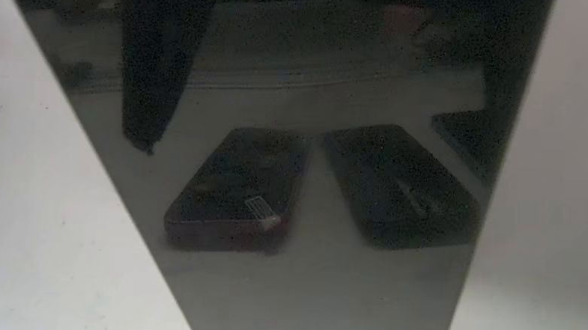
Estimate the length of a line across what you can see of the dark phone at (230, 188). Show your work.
Actual span ≈ 2.0 cm
Opposite edges: (191, 179), (293, 204)
Span in the image = √((293 − 191)² + (204 − 179)²) = 105 px
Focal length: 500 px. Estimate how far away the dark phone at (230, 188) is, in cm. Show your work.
Depth = focal length × actual span ÷ span in the image = 500 × 2.0 ÷ 105 = 9.5 cm
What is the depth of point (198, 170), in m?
0.092
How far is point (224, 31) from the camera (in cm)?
7.0
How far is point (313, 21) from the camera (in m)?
0.067
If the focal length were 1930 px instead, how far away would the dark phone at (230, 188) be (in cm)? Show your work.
Depth = focal length × actual span ÷ span in the image = 1930 × 2.0 ÷ 105 = 36.8 cm
